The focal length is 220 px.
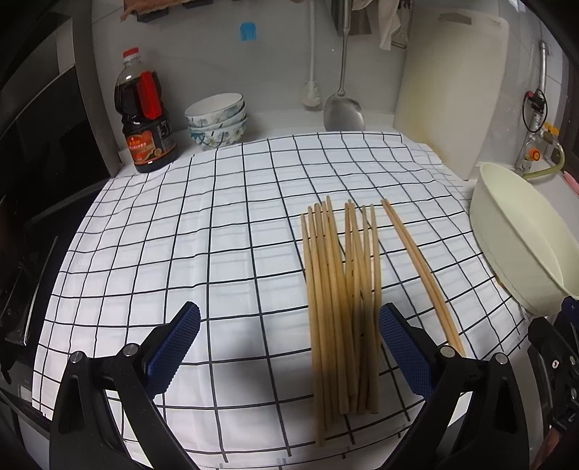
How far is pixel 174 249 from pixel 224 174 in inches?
6.20

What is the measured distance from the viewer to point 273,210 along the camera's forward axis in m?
0.281

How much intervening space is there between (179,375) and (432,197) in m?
0.403

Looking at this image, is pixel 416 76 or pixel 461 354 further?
pixel 416 76

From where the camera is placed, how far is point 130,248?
238 mm

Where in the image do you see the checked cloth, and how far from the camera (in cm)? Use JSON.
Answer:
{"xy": [217, 224], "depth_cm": 26.4}

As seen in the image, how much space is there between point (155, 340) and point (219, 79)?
497 mm

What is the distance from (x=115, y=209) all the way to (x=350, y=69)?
0.574 meters

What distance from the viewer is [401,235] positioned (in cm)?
24.9

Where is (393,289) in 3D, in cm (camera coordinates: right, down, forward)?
(10.4, 4.8, 20.3)

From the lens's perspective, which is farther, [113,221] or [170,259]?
[113,221]

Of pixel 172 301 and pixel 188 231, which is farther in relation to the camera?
pixel 188 231

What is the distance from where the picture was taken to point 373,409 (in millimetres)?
124

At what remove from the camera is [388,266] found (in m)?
0.222

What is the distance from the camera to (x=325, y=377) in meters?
0.147

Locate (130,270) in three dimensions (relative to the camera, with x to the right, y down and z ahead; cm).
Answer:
(-19.0, 3.5, 21.6)

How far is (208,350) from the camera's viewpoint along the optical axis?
0.534 feet

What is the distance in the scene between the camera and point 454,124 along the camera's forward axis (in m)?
0.326
